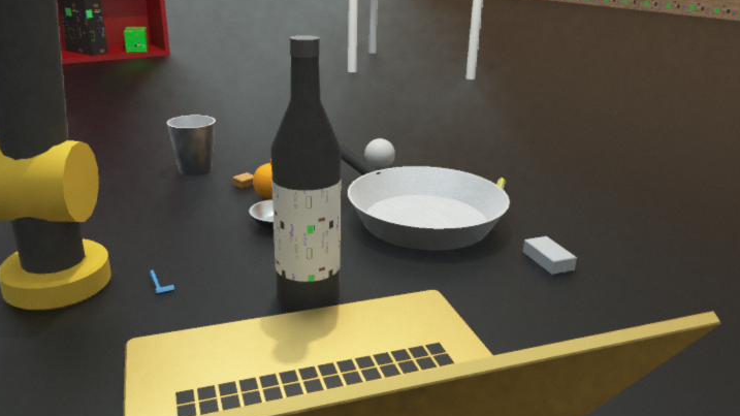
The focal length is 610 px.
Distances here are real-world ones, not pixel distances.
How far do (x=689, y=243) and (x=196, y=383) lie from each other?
28.05 inches

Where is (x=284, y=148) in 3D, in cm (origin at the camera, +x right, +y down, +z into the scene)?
(-8.9, -6.2, 62.8)

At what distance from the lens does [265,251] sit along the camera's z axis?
0.828 metres

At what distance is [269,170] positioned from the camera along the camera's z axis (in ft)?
3.165

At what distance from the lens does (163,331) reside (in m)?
0.653

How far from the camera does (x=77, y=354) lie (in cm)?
61.3

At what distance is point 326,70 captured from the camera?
197.9 centimetres

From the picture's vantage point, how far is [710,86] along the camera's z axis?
6.223 ft

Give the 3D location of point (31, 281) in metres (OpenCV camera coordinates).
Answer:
(-0.380, 0.082, 0.672)

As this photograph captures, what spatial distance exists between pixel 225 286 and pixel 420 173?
0.412 meters

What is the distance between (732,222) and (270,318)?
0.741 metres

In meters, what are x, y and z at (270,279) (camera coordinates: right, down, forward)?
(-0.125, 0.089, 0.761)

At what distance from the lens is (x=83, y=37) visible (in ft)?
6.661

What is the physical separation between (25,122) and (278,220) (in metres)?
0.284

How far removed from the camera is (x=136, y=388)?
1.813ft

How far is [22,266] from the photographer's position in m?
0.695
